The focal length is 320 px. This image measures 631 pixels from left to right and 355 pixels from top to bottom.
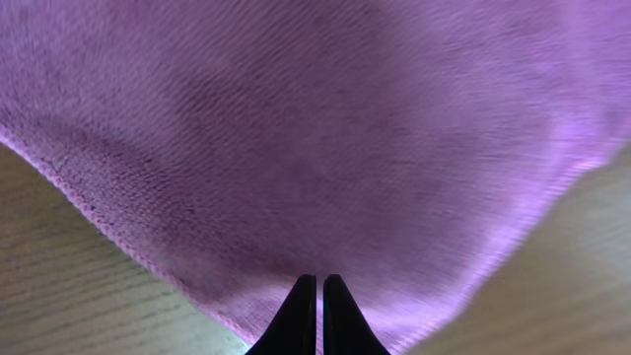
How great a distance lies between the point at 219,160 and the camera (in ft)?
0.331

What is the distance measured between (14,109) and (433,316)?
0.496ft

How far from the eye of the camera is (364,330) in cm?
6.2

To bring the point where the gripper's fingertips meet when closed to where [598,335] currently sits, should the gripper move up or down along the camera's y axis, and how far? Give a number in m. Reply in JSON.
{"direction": "down", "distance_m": 0.036}

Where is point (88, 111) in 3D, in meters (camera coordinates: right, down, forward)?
(-0.067, -0.019, 0.092)

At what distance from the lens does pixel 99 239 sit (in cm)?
10.3

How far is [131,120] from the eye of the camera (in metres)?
0.095

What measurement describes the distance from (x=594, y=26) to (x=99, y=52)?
0.555ft

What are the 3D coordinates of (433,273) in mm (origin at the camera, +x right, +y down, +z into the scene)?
(43, 35, 118)

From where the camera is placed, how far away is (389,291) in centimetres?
11.7

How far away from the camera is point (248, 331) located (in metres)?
0.110

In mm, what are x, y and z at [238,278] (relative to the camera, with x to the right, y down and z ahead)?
(-27, 33, 107)

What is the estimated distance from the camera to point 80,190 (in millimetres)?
94

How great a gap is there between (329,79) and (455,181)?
5.8 centimetres

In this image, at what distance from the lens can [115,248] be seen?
0.342ft

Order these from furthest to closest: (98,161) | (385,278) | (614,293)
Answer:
(614,293) > (385,278) > (98,161)

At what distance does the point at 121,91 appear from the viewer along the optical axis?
0.306 ft

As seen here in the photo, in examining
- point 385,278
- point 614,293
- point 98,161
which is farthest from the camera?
point 614,293

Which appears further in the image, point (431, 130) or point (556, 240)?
point (556, 240)

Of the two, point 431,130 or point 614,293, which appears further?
point 614,293

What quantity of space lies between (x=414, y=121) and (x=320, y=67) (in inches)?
1.45

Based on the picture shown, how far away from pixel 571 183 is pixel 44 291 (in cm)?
19.6

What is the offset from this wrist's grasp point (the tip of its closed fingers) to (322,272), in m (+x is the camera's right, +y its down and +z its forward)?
(0.003, -0.001, 0.016)

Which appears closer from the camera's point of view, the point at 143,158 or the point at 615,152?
the point at 143,158

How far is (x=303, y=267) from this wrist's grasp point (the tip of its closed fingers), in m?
0.015

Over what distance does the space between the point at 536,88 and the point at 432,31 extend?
4.5 cm

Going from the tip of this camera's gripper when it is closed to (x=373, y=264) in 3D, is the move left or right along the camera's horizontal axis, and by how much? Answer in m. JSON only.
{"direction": "right", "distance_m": 0.021}
